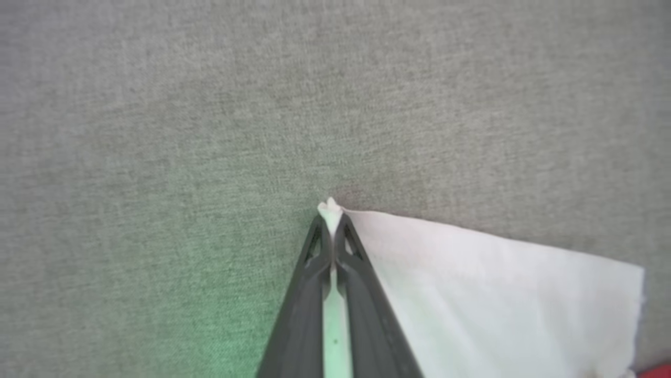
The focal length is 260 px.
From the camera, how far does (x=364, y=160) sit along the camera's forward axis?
0.103 meters

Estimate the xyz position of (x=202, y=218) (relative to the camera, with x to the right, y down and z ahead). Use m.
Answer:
(-0.050, 0.015, 0.098)

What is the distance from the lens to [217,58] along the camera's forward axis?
0.318 feet

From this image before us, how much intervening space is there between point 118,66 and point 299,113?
0.072 meters

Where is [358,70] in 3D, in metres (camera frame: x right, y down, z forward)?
(0.010, -0.042, 0.101)

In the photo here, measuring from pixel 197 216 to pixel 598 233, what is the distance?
169mm

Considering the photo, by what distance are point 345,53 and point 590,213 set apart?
12.4 centimetres

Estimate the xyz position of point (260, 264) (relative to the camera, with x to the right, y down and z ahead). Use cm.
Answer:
(-2.8, 3.3, 9.9)

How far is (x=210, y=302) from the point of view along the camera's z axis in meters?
0.099

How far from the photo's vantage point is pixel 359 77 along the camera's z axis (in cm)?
10.1

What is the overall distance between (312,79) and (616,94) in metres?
0.129

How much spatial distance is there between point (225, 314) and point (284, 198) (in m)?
0.052

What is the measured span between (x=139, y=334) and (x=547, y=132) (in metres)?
0.186

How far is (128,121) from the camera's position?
3.79 inches

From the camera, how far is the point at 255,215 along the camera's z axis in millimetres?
99

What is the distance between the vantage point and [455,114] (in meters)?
0.103

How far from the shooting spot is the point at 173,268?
0.098 m

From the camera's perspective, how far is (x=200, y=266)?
0.098 metres
